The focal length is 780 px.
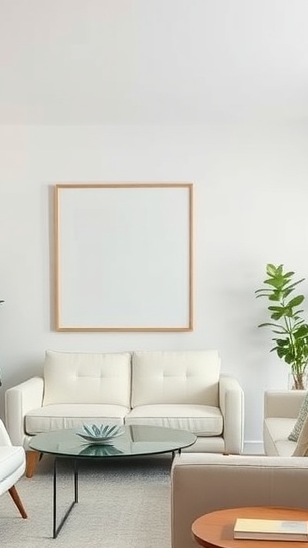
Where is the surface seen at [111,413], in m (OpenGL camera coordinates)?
(-0.28, -0.92, -5.13)

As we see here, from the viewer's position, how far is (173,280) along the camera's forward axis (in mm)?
6016

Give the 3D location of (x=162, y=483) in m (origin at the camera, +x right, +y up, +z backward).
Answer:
(0.05, -1.31, -4.83)

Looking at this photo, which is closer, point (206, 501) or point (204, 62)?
point (206, 501)

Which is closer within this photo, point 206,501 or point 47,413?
point 206,501

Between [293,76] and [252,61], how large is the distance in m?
0.39

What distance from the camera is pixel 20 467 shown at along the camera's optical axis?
397 centimetres

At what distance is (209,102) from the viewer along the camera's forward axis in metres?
5.44

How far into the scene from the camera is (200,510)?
2524mm

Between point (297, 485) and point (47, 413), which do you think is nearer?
point (297, 485)

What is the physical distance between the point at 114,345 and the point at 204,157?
1.59 meters

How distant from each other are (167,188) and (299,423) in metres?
2.69

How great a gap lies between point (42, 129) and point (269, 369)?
2.52 meters

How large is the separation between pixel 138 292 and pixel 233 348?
844 mm

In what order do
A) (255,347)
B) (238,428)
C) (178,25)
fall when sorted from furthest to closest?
1. (255,347)
2. (238,428)
3. (178,25)

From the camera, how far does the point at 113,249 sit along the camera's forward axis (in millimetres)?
6033

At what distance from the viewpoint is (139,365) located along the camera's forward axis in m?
5.71

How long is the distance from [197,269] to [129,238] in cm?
58

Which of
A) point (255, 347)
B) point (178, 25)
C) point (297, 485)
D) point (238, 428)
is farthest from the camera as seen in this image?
point (255, 347)

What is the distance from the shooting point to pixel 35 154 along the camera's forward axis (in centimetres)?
609

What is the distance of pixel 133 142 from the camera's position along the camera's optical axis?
19.9 feet

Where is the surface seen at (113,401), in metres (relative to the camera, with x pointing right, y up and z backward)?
(-0.29, -0.91, -5.54)

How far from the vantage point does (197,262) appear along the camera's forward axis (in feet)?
19.8
